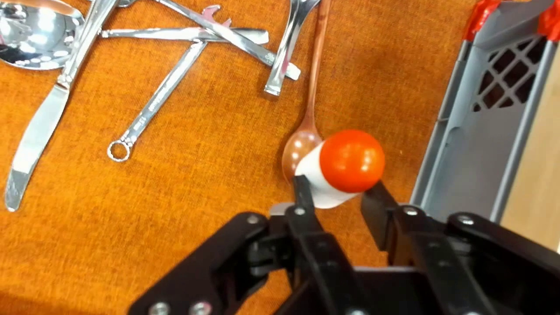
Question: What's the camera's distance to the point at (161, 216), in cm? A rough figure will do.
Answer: 30

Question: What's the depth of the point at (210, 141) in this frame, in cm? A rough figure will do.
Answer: 31

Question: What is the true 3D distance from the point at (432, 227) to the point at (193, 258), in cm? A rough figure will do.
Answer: 9

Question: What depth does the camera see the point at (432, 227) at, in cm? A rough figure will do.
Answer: 12

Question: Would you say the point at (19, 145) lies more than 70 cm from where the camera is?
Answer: No.

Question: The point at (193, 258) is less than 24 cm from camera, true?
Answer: Yes.

